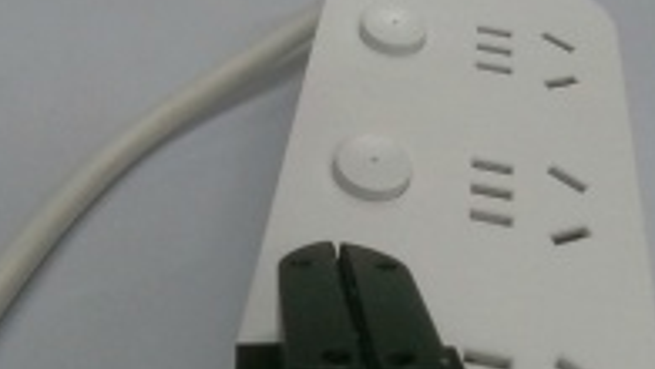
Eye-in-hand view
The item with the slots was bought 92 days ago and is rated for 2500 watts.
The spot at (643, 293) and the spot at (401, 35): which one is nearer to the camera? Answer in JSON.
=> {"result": "spot at (643, 293)"}
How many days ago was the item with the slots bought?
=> 92 days ago
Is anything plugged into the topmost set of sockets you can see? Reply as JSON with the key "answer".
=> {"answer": "no"}
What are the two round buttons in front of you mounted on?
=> On the power strip
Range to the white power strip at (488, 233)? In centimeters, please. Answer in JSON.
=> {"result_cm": 13.3}
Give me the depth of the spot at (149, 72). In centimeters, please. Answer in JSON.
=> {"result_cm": 19.7}
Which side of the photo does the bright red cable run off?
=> The cable is off-white, not red; it runs off the left.
